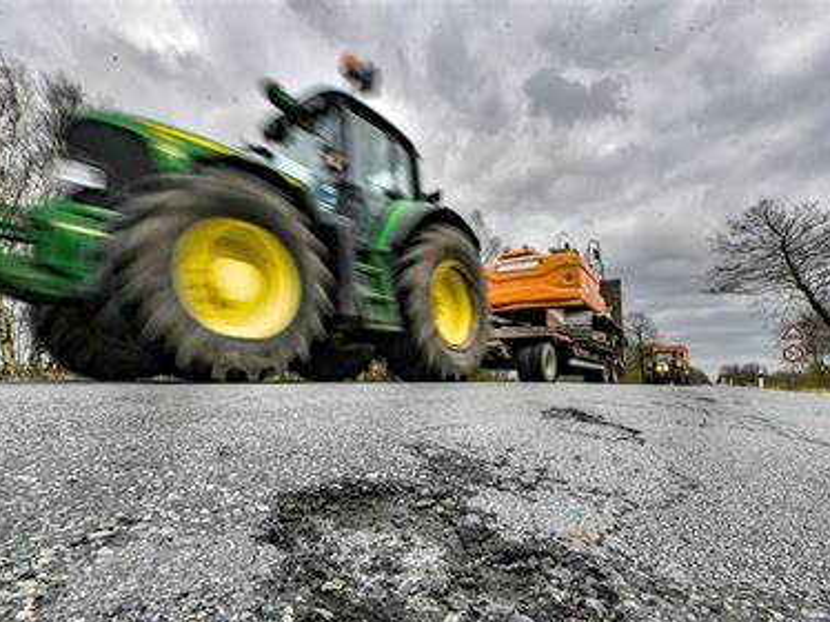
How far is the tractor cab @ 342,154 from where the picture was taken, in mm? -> That's 4564 mm.
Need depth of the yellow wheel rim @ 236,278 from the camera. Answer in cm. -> Its depth is about 355.5 cm.
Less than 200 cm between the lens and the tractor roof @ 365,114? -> No.
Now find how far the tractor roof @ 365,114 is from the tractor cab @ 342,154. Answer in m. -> Roughly 0.487 m.
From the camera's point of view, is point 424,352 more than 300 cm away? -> Yes.
